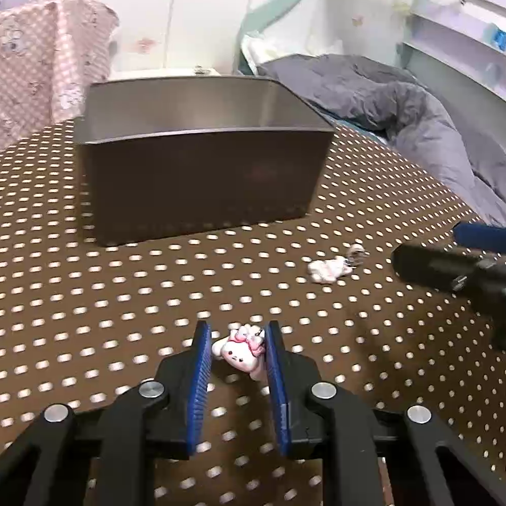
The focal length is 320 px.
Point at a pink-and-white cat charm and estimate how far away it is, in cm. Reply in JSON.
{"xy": [242, 352], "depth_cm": 12.1}
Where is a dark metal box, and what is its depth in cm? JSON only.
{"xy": [203, 181], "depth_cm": 16.2}
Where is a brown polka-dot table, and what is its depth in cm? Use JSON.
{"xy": [32, 326], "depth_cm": 12.9}
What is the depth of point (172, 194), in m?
0.161
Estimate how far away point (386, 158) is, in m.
0.312
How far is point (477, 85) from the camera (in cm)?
118.5
